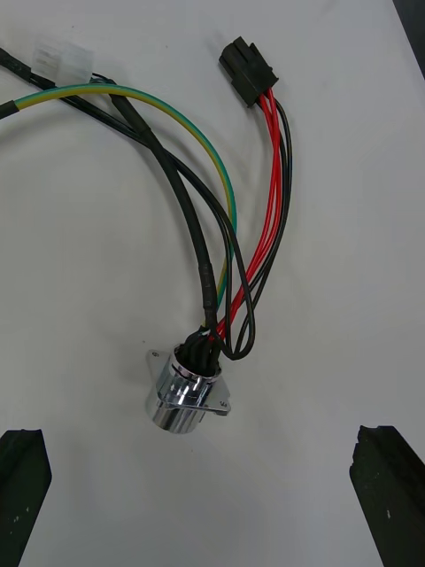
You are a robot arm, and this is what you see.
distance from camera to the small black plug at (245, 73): 15.2cm.
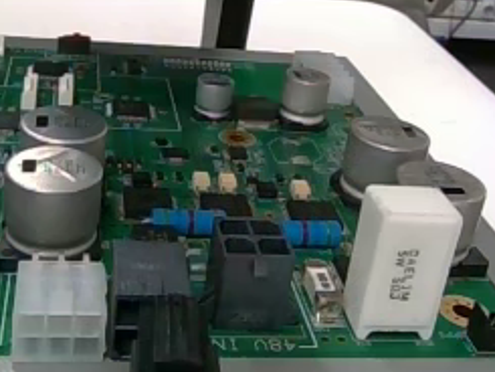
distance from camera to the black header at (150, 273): 13.1cm.
